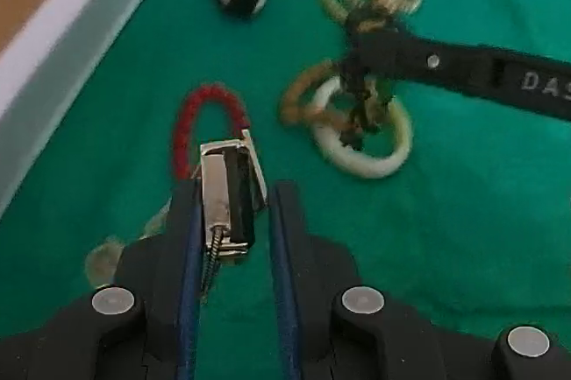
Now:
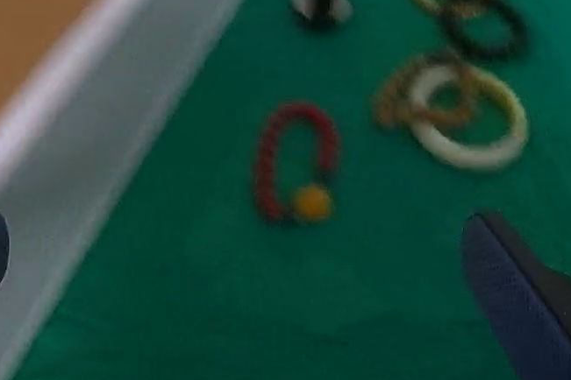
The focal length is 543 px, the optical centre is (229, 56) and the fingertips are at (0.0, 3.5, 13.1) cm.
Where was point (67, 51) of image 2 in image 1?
[41, 13]
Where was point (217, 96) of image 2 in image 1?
[139, 64]
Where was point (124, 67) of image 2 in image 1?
[80, 28]
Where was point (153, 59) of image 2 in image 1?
[98, 21]
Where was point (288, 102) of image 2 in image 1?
[205, 82]
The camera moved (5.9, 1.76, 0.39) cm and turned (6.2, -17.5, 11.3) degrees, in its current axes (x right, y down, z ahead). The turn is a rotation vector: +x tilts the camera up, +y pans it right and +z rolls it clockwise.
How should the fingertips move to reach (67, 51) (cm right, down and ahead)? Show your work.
Same point in image 1: (41, 13)
Lens distortion: small
With the camera's turn undone = (41, 13) rotated by (-6.2, 17.5, -11.3) degrees = (214, 92)
Shift in x = 214 - 67 = 147 px
Pixels from centre = 214 - 229 = -15 px
Depth = (focal length · move right - pixels from centre · move ahead) / shift = (543 · 5.9 - (-15) · 0.39) / 147 = (3203.7 - (-5.85)) / 147 = 3209.55 / 147 = 21.8 cm
Right of the camera ≈ -6.7 cm
Down from the camera ≈ -0.2 cm
From the fingertips = (right, down, depth) - fingertips = (-6.7, -0.2, 21.8) - (0.0, 3.5, 13.1) = (-6.7, -3.7, 8.7) cm
Would closing now pinch that exact spot? no
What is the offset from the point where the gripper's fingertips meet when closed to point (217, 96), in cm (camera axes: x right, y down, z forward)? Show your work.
Same point in image 1: (139, 64)
Lens distortion: small
With the camera's turn undone = (139, 64) rotated by (-6.2, 17.5, -11.3) degrees = (314, 124)
Shift in x = 314 - 217 = 97 px
Pixels from centre = 314 - 229 = 85 px
Depth = (focal length · move right - pixels from centre · move ahead) / shift = (543 · 5.9 - 85 · 0.39) / 97 = (3203.7 - 33.15) / 97 = 3170.55 / 97 = 32.7 cm
Right of the camera = (x - centre x) · depth / focal length = (217 - 229) · 32.7 / 543 = -0.7 cm
Down from the camera = (y - centre y) · depth / focal length = (96 - 56) · 32.7 / 543 = 2.4 cm
From the fingertips = (right, down, depth) - fingertips = (-0.7, 2.4, 32.7) - (0.0, 3.5, 13.1) = (-0.7, -1.1, 19.6) cm
Would closing now pinch that exact spot? no
